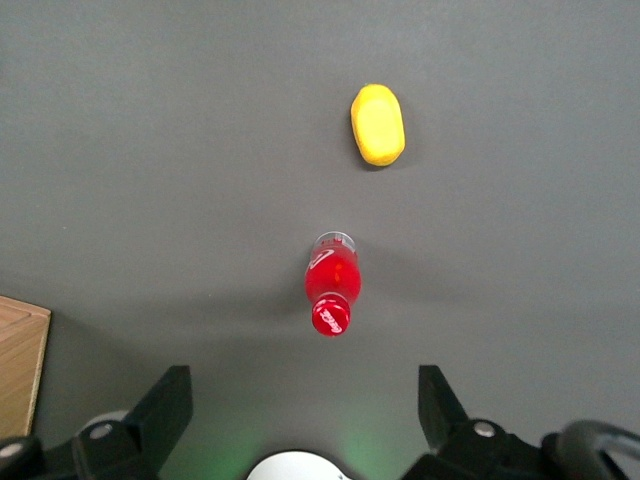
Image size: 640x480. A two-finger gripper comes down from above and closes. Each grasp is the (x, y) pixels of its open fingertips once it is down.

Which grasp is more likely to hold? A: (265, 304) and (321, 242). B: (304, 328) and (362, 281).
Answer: B

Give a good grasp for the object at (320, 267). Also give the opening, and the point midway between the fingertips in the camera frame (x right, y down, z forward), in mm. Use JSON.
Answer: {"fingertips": [[300, 295], [362, 293]], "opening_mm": 48, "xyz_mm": [5, 42, 301]}

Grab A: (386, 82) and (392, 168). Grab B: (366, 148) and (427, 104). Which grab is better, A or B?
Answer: A

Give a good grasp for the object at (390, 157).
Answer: [[343, 132], [408, 121]]

